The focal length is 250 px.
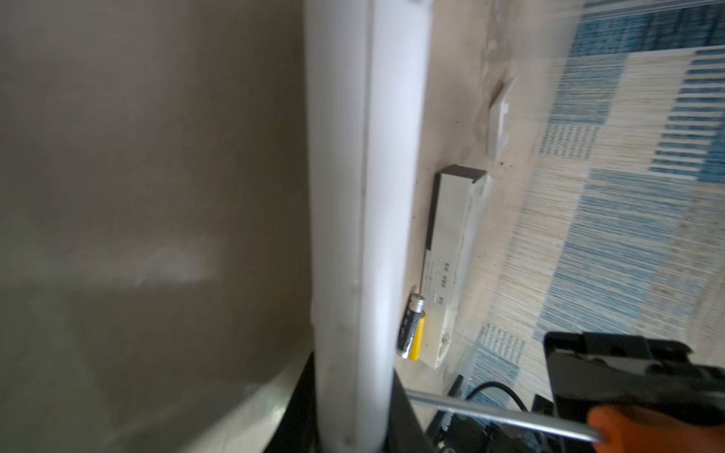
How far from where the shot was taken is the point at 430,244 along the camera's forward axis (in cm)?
17.2

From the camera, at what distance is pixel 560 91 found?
57.5 centimetres

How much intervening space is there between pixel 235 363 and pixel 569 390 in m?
0.161

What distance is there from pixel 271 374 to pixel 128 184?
7.3cm

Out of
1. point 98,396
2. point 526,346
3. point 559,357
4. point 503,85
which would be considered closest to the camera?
point 98,396

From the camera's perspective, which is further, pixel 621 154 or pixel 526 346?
pixel 526 346

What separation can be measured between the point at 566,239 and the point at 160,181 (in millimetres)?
759

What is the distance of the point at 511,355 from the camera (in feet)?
2.178

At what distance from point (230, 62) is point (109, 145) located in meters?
0.027

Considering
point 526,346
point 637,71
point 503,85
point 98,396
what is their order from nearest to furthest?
point 98,396 < point 503,85 < point 637,71 < point 526,346

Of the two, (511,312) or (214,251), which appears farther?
(511,312)

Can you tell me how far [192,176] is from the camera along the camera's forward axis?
0.180 feet

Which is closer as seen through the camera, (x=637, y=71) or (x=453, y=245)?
(x=453, y=245)

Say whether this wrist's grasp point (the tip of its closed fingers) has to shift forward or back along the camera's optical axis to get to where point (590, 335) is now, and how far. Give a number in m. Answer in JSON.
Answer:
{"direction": "forward", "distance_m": 0.062}

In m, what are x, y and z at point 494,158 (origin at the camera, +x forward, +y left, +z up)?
(0.233, -0.135, 0.052)

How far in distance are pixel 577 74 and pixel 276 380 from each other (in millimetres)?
788

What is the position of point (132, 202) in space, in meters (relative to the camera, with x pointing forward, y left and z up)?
(0.048, 0.041, 0.003)

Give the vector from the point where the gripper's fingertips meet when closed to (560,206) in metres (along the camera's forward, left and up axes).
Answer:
(0.490, -0.494, 0.078)

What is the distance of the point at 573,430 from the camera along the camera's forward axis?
11.2 centimetres

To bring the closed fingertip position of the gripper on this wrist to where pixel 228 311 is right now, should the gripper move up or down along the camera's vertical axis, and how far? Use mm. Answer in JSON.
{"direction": "up", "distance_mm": 27}

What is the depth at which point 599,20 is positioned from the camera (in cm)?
52.9

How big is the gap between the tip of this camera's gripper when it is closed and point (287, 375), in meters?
0.023

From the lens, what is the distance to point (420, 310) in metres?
0.175

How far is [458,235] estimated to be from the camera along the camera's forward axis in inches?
6.11

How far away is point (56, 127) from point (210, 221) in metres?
0.029

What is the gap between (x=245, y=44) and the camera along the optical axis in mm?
56

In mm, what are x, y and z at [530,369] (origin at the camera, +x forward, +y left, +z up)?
(639, -463, -356)
